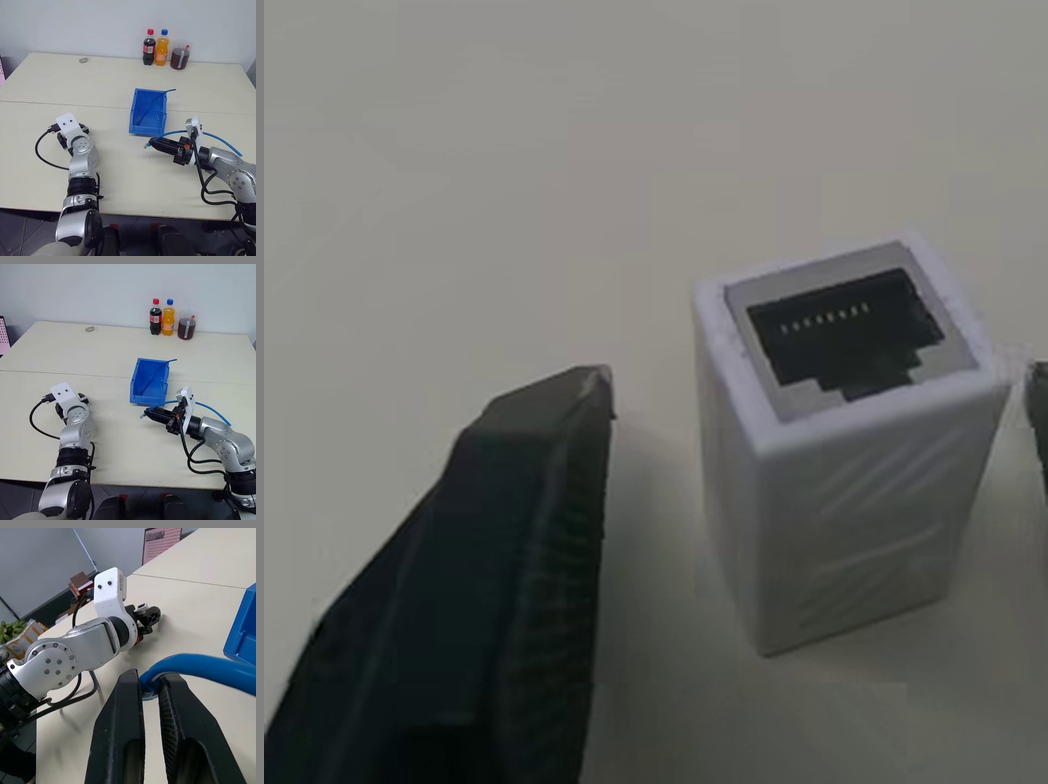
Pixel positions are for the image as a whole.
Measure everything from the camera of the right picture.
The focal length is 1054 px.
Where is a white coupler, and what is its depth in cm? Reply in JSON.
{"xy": [841, 437], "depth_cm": 7.9}
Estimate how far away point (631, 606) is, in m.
0.10
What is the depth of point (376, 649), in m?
0.06
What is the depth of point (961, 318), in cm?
8.5
